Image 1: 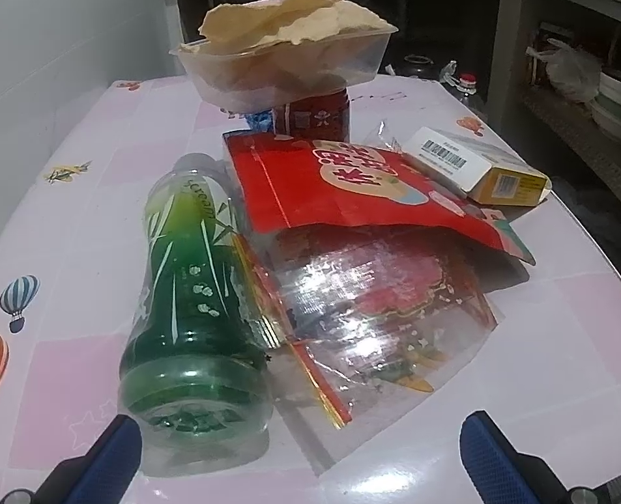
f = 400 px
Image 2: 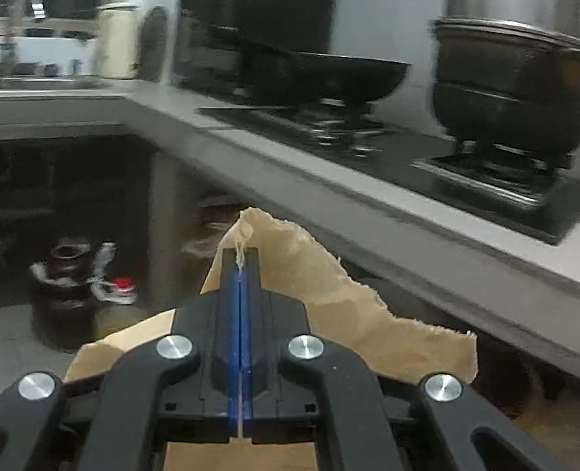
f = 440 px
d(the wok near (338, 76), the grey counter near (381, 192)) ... 36.8 cm.
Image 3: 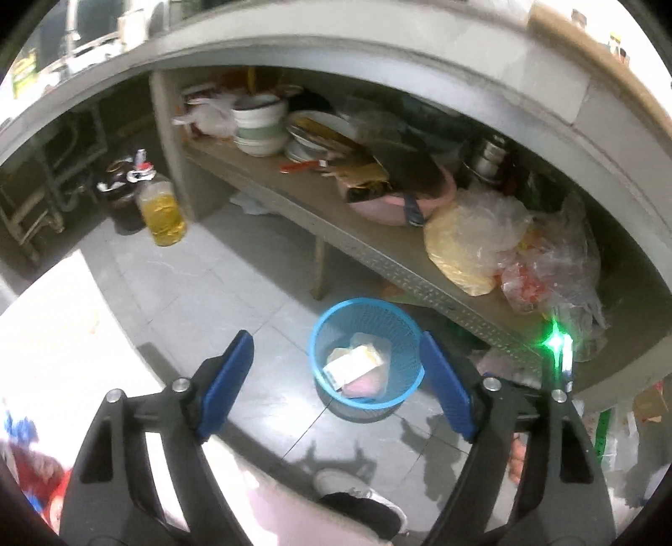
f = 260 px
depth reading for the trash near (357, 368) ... 63.3 cm.
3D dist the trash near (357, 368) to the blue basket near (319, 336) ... 16.5 cm.
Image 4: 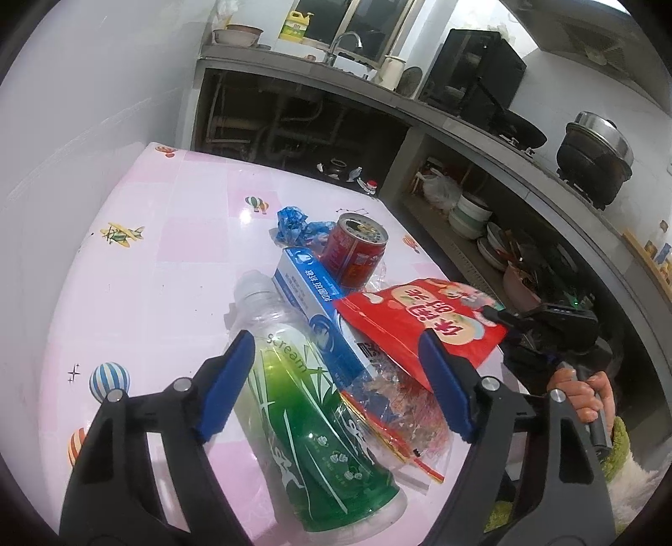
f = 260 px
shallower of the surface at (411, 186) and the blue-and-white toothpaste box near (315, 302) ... The blue-and-white toothpaste box near (315, 302).
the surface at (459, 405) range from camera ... 7.0 cm.
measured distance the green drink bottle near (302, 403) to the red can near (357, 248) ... 16.6 cm.
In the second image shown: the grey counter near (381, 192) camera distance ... 53.9 cm.
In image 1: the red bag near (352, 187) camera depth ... 24.7 cm.
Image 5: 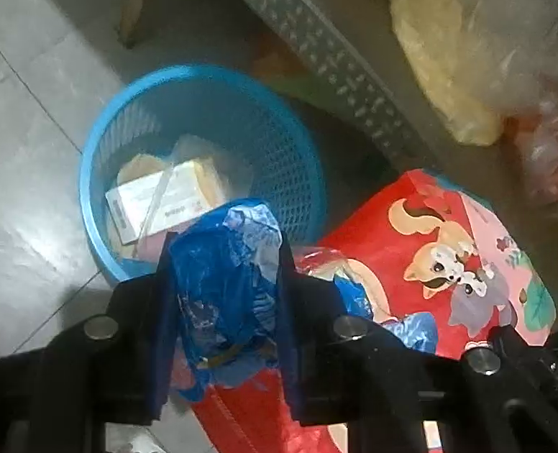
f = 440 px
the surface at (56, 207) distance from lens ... 54.2 cm.
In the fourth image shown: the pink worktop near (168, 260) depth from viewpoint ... 25.4 cm.
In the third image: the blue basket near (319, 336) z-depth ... 55.0 cm.
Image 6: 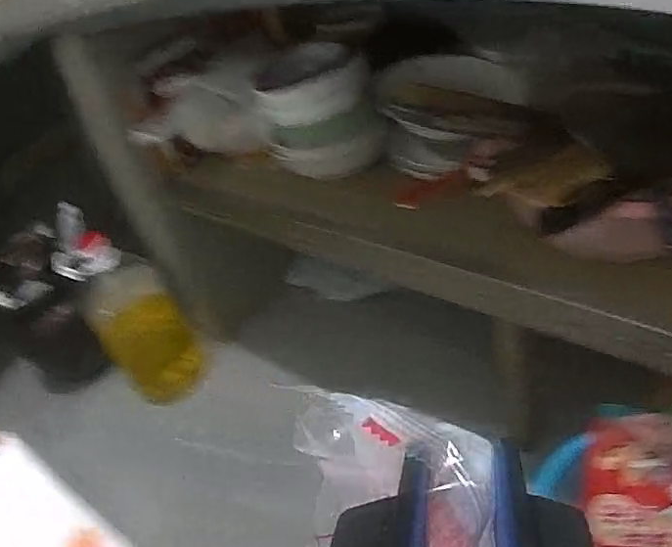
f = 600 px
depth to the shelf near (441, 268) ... 63.8 cm.
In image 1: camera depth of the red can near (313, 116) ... 33.2 cm.
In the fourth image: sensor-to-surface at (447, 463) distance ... 18.5 cm.
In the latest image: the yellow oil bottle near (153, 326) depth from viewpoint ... 107.0 cm.
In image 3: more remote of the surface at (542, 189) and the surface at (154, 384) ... The surface at (542, 189).
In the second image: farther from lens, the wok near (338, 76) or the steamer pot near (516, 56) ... The wok.
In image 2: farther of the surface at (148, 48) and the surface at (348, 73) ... The surface at (148, 48).
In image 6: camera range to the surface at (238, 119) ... 90.0 cm.
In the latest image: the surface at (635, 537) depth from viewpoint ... 51.9 cm.
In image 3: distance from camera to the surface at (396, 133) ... 60.1 cm.
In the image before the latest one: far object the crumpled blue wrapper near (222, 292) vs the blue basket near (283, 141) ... The blue basket.
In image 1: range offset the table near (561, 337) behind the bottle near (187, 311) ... 6.2 cm.
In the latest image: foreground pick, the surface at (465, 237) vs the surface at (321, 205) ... The surface at (465, 237).
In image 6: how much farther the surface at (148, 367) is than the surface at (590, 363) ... 18.9 cm.
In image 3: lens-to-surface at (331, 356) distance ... 66.8 cm.
